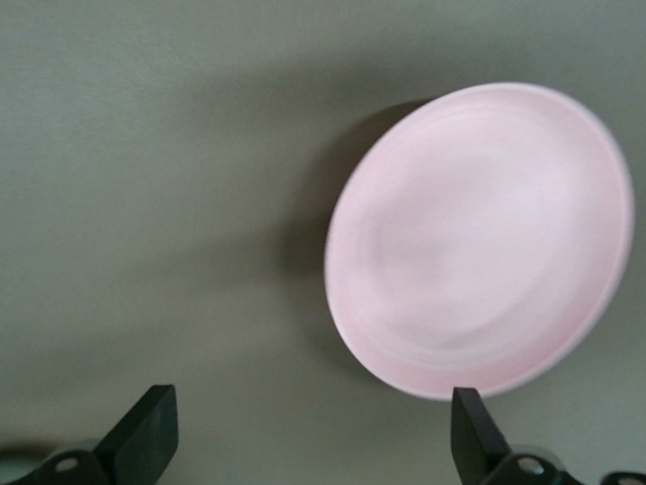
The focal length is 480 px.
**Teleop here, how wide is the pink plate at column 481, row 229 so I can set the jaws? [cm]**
Approx. 19.8 centimeters.

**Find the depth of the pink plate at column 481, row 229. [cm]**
Approx. 30.2 centimeters.

